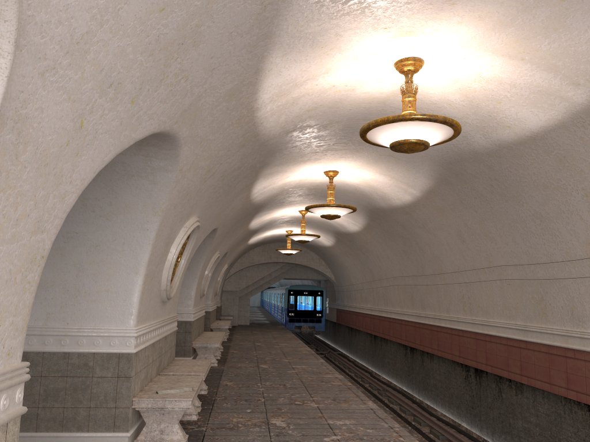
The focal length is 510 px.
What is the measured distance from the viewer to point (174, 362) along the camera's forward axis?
26.1 ft

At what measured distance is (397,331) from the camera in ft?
48.8

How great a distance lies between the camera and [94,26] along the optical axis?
2165 mm

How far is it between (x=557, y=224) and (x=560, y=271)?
0.74 m

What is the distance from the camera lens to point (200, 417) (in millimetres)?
6610

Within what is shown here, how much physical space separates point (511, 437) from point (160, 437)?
6.22 metres

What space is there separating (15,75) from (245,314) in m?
24.8

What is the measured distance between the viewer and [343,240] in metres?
17.7

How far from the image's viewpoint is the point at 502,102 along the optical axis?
5685 mm

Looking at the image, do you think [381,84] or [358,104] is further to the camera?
[358,104]

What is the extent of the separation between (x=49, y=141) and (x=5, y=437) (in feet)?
4.69

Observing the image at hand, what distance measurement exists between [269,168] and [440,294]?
5.50 m

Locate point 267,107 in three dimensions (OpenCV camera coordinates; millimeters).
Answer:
(-291, -1205, 5438)

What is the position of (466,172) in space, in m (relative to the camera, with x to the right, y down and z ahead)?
(2.61, -0.73, 7.74)

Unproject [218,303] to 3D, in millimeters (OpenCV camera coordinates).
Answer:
(-3463, 3723, 23007)

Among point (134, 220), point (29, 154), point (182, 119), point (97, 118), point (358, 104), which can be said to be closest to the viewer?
point (29, 154)

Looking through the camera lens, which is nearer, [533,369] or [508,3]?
[508,3]

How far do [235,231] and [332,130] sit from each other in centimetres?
647

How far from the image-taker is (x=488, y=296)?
30.5ft

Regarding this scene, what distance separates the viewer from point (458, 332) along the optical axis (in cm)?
1065

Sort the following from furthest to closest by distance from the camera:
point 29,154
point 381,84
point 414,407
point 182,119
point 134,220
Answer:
point 414,407 > point 381,84 > point 134,220 > point 182,119 > point 29,154

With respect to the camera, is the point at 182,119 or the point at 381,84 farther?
the point at 381,84

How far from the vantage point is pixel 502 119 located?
602cm
